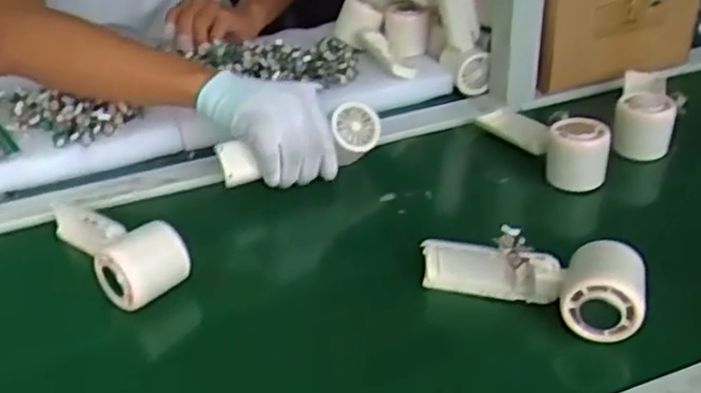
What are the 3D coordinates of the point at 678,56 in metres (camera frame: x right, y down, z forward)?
(0.384, -0.164, 0.840)

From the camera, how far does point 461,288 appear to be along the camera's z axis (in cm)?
57.2

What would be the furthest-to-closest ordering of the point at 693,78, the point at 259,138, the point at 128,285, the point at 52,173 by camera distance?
the point at 693,78 → the point at 52,173 → the point at 259,138 → the point at 128,285

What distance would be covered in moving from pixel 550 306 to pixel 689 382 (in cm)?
10.4

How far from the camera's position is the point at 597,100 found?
0.828 metres

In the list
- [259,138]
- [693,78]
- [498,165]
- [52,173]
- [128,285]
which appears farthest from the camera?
[693,78]

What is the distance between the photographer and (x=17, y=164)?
0.718 metres

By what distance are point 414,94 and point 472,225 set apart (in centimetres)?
18.6

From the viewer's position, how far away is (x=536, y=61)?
80.5 centimetres

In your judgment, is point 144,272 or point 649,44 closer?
point 144,272

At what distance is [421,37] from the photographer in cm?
88.2

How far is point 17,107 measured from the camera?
78.3 centimetres

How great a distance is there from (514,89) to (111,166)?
44.5cm

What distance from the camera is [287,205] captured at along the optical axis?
0.750m

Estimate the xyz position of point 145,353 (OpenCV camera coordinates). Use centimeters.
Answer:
(-16.6, 12.7, 58.2)

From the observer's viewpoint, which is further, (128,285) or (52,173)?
(52,173)

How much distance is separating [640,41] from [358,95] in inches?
13.12

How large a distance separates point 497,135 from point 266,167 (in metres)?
0.253

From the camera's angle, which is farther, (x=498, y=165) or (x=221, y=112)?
(x=498, y=165)

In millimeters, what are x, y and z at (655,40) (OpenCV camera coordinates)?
(350, -179, 824)

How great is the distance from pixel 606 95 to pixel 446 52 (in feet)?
0.622

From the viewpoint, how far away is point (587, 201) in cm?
68.6

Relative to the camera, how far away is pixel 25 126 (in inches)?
30.04
